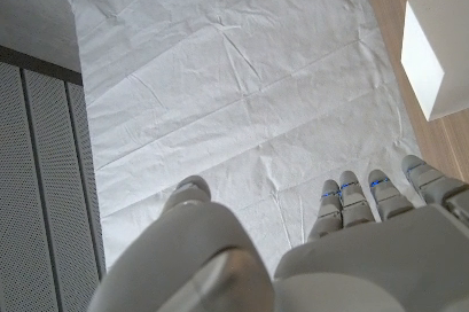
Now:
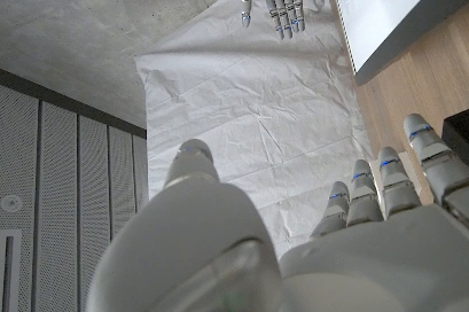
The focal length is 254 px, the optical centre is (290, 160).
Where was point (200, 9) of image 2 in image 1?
out of view
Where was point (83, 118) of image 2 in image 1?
[29, 74]
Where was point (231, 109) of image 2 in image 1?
[184, 23]
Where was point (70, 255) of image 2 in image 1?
[36, 232]
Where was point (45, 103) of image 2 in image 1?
out of view
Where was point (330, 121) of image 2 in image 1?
[325, 20]
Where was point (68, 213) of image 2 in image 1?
[25, 186]
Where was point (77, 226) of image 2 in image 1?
[40, 199]
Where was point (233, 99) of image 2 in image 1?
[185, 8]
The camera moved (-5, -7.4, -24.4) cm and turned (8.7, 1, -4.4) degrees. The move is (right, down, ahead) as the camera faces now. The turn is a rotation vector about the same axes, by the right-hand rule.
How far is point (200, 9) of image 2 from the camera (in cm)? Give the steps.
In image 1: out of view, so can't triangulate
Depth: about 118.2 cm
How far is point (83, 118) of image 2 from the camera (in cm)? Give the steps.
In image 1: (29, 74)
Lens distortion: small, but non-square pixels can throw off triangulation
Depth: about 157.3 cm
